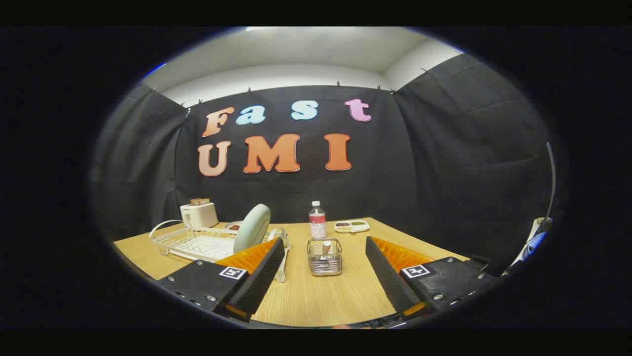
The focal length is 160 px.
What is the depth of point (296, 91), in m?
0.958
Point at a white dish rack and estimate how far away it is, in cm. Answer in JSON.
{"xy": [197, 242], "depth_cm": 45.2}
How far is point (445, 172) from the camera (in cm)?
70.9
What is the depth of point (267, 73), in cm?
113.2
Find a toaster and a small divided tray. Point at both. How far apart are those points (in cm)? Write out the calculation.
Toaster: pixel (199, 214), depth ~ 58.6 cm
Small divided tray: pixel (351, 226), depth ~ 71.0 cm
Gap in the image plane ~ 70.9 cm
Depth gap = 71.0 - 58.6 = 12.4 cm
Total distance = sqrt(gap in the image plane**2 + depth gap**2) = sqrt(70.9**2 + 12.4**2) = 72.0 cm
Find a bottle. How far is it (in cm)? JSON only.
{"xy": [317, 221], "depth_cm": 58.4}
